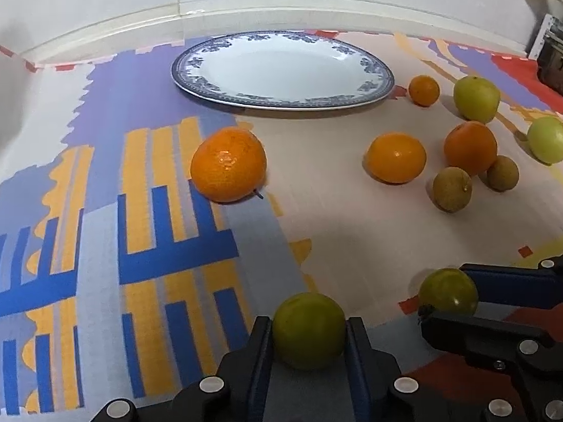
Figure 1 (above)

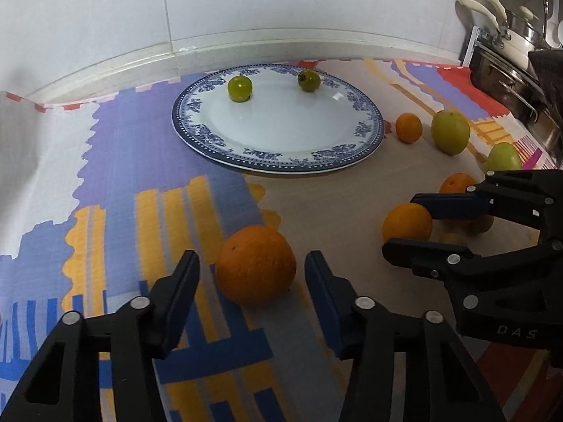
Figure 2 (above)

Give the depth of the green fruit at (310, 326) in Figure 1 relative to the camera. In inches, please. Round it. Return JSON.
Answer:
{"estimate_in": 4}
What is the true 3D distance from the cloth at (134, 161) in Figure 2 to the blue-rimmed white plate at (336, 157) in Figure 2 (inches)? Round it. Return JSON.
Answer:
{"estimate_in": 7}
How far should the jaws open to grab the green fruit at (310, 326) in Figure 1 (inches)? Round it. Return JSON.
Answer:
{"estimate_in": 1}
